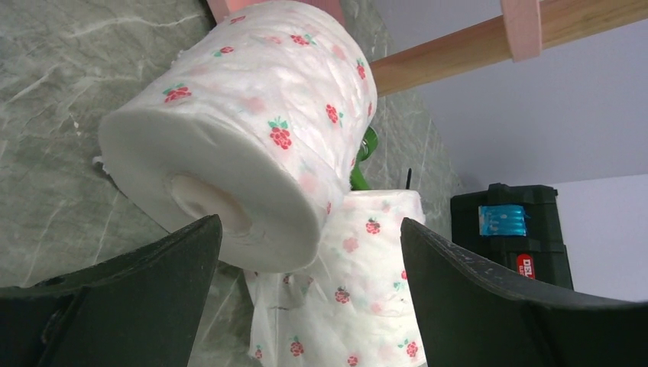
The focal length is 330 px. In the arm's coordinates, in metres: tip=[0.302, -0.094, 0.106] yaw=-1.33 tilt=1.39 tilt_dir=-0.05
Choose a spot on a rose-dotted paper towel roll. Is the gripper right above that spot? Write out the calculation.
Rose-dotted paper towel roll: at (230, 144)
Spot straight below the gripper: (309, 224)
Offset right in the picture ≈ -0.049 m
Offset up in the picture ≈ 0.019 m
Picture right, in the arm's axes = (cos(yaw), sin(yaw)) = (cos(-1.33), sin(-1.33)) = (0.238, -0.971)
Picture up, in the arm's axes = (-sin(yaw), cos(yaw)) = (0.971, 0.238)
Move = offset right × picture right + offset up × picture up = -0.049 × (0.238, -0.971) + 0.019 × (0.971, 0.238) = (0.007, 0.052) m
New position = tip + move = (0.302, -0.094) + (0.007, 0.052) = (0.309, -0.042) m
Distance to move = √(0.007² + 0.052²) = 0.052 m
Lined up (within 0.02 m)? 0.052 ≥ 0.02, so no
